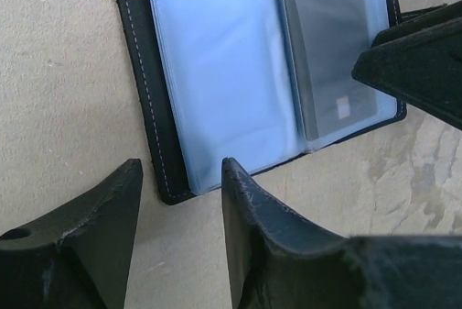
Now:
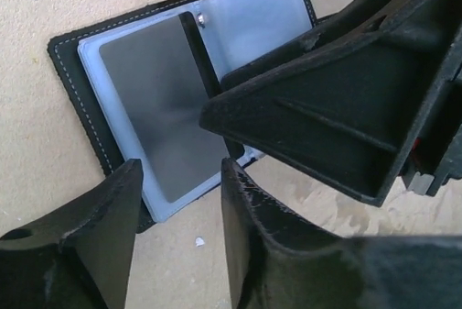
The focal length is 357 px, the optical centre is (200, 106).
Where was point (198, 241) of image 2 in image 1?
hidden
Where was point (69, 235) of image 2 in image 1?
on the gripper
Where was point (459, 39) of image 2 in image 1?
out of view
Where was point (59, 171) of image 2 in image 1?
[124, 123]
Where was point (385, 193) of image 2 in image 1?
moved
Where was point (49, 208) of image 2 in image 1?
[113, 163]
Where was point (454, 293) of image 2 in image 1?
on the gripper
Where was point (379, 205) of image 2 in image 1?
moved
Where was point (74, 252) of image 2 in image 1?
on the gripper
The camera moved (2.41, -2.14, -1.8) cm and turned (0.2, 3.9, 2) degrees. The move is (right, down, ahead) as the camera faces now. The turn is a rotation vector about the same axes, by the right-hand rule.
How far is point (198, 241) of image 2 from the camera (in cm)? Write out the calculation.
Match in image 1: hidden, so can't triangulate
Estimated depth ≈ 20.2 cm
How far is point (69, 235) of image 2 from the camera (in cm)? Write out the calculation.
Match in image 1: it moves with the camera, so can't triangulate
Estimated depth ≈ 7.1 cm
